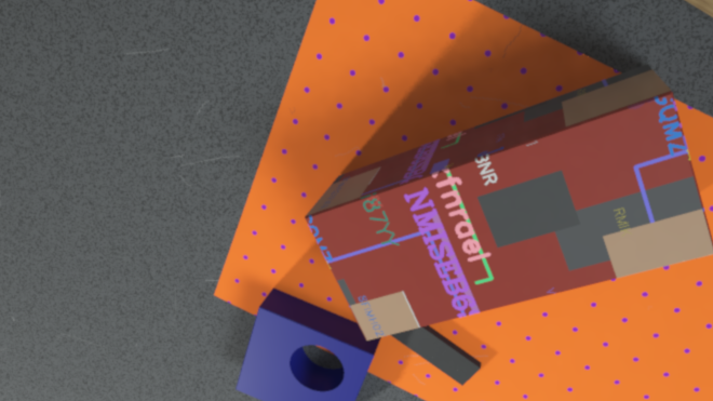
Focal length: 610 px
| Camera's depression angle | 63° |
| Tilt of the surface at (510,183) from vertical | 90° |
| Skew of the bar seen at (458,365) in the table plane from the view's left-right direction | 33° |
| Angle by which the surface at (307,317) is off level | 90° |
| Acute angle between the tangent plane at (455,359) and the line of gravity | 89° |
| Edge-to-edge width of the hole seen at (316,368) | 0.036 metres |
